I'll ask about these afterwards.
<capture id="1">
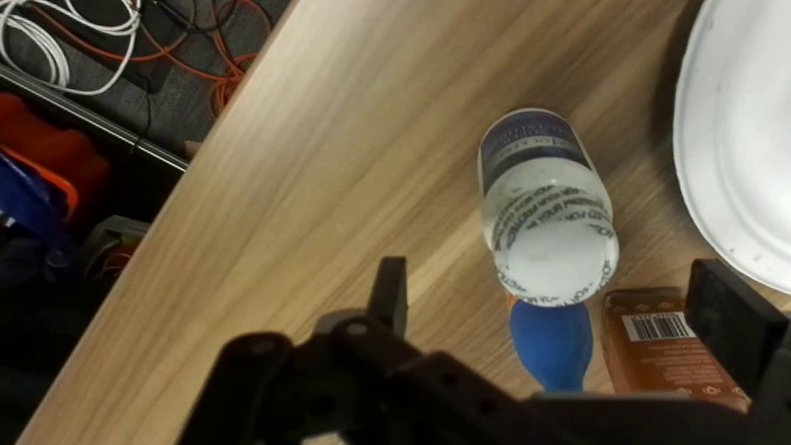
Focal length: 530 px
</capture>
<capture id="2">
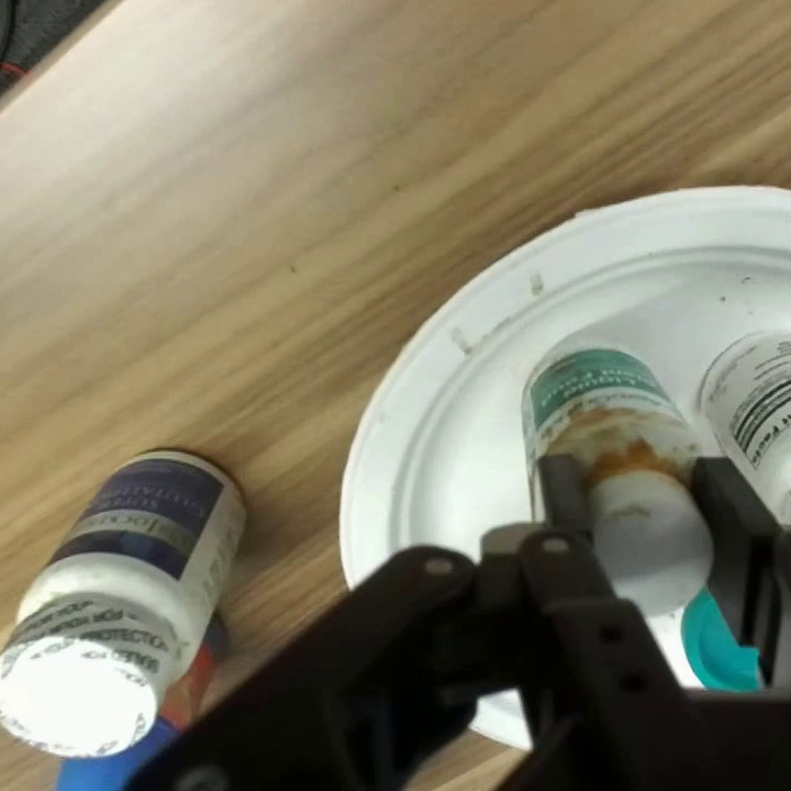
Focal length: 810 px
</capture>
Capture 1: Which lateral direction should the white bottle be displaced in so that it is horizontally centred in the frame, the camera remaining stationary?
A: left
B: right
A
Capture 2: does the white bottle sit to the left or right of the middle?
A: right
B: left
B
